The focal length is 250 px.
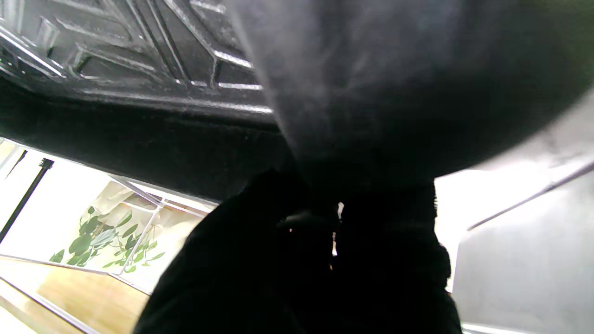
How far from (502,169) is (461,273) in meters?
0.085

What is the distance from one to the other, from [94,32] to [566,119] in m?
0.201

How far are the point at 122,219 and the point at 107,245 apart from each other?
0.090m

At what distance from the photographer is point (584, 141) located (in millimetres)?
90

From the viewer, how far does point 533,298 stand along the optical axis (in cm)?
10.1

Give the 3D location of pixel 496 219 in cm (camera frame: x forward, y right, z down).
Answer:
(15.3, 12.5, 2.5)

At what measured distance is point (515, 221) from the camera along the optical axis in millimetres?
133

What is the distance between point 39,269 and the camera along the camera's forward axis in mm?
308

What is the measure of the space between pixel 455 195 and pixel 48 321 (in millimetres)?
324

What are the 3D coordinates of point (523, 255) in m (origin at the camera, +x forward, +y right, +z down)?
(0.118, 0.109, 0.037)

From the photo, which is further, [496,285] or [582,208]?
[496,285]

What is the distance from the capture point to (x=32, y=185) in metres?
0.852

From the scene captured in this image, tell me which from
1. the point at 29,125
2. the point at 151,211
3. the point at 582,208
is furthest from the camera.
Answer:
the point at 151,211

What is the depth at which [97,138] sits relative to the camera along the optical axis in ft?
0.613

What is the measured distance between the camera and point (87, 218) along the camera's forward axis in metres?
0.885

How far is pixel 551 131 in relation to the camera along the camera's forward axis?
0.085 m

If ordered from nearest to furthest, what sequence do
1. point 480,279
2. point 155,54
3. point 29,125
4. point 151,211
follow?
point 155,54 < point 480,279 < point 29,125 < point 151,211

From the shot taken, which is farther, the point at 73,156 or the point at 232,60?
the point at 73,156

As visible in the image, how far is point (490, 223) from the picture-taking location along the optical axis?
15.9cm

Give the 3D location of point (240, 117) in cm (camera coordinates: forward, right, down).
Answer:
(14.0, -2.8, -3.3)

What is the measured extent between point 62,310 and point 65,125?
0.174 metres

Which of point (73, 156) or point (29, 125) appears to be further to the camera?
point (29, 125)

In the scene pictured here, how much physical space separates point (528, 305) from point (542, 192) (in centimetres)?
5.5
